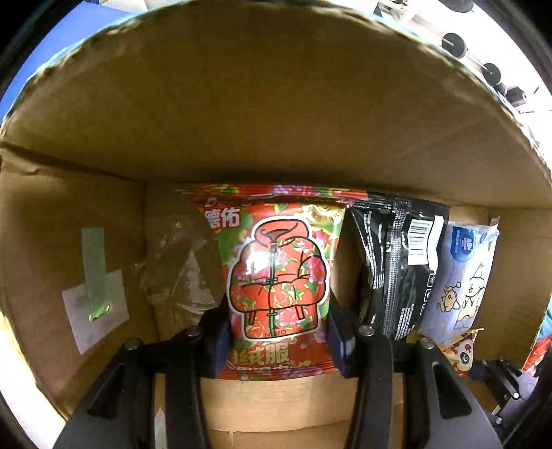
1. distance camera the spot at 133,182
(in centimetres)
Around 9.7 centimetres
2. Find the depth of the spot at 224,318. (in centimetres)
Around 8.2 centimetres
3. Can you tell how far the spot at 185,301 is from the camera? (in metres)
Around 0.122 metres
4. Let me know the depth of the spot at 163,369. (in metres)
Around 0.060 metres
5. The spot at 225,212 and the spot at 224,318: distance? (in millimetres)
Around 45 millimetres
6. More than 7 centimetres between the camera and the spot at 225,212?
Yep
